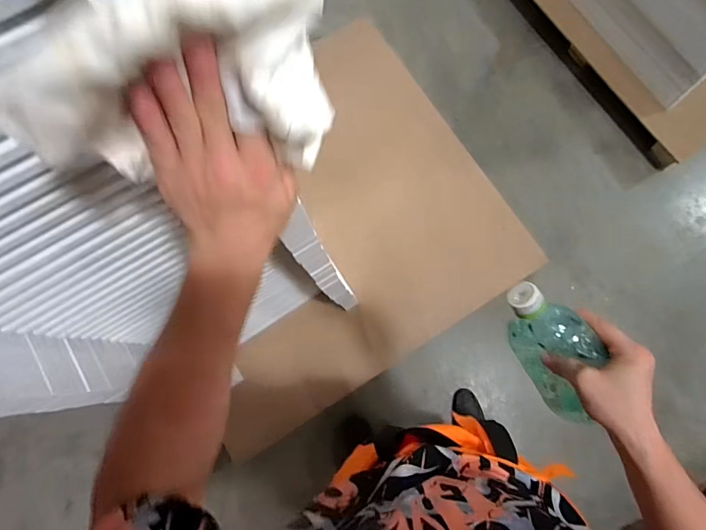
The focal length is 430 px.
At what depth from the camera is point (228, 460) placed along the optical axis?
128.9 cm

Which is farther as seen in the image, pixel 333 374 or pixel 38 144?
pixel 333 374

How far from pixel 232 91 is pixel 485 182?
4.182 feet

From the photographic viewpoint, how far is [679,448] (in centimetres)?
134.0

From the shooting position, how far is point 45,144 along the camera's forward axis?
9.91 inches

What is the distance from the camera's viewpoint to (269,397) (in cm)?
130.6

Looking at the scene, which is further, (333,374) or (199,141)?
(333,374)

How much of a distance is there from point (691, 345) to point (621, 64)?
1.08 metres

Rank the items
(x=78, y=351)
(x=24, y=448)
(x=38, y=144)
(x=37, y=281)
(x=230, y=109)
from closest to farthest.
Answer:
1. (x=38, y=144)
2. (x=230, y=109)
3. (x=37, y=281)
4. (x=78, y=351)
5. (x=24, y=448)

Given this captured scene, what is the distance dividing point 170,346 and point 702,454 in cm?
172.1

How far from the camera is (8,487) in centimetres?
160.4

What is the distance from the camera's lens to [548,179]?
1.51 metres

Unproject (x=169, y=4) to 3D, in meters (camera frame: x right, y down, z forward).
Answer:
(-0.086, -0.125, 0.214)

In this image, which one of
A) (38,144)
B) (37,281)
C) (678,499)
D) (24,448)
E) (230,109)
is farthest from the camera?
(24,448)

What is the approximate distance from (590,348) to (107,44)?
1.422 feet

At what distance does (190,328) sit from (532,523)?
1.046 feet

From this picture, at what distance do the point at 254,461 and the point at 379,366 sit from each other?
0.46 m

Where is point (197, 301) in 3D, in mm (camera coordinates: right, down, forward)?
(-119, 28, 351)

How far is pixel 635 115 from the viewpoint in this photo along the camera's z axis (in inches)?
57.98

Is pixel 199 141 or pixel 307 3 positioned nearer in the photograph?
pixel 307 3

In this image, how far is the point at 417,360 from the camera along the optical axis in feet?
4.76

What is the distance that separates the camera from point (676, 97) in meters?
1.35

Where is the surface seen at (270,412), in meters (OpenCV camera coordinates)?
(-0.235, 0.436, 1.300)
